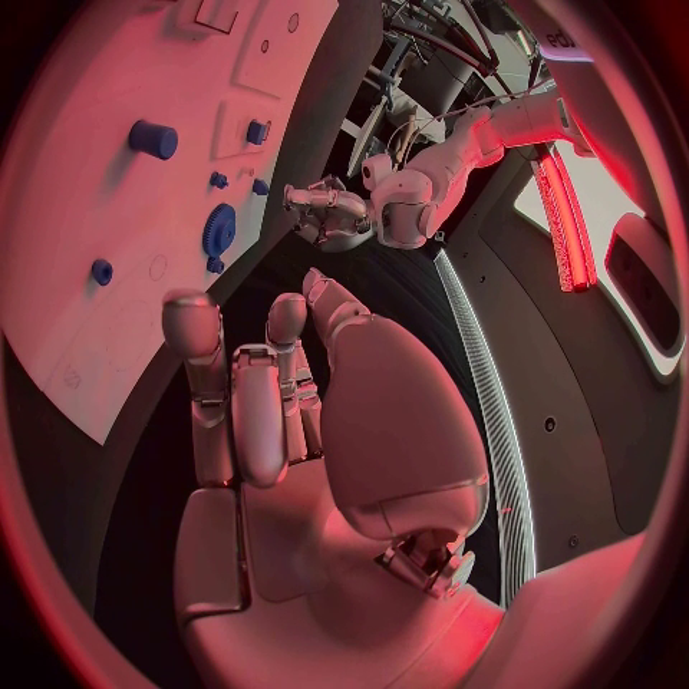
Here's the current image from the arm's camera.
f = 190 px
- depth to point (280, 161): 0.29m
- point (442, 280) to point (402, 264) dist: 0.89m
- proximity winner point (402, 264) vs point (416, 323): Point (416, 323)
